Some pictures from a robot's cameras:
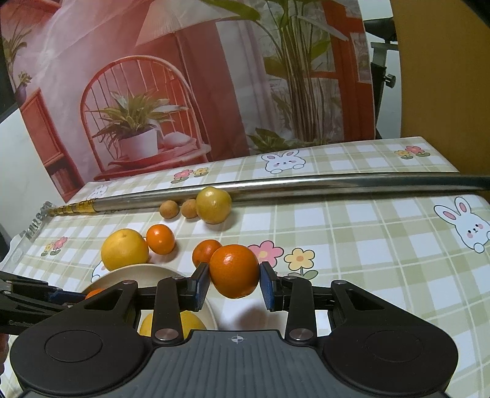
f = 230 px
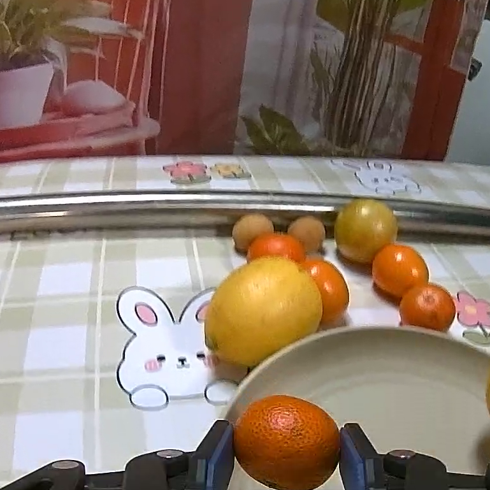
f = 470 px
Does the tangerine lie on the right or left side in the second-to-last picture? left
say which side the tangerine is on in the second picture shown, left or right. right
